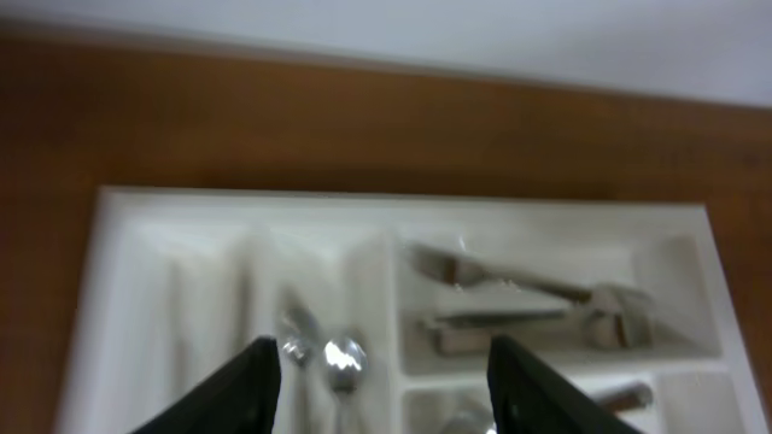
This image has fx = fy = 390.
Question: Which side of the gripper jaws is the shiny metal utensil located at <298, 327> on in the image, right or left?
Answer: left

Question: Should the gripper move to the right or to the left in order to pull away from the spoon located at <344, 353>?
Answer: right

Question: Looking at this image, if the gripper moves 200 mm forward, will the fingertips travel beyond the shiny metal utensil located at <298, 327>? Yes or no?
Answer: yes

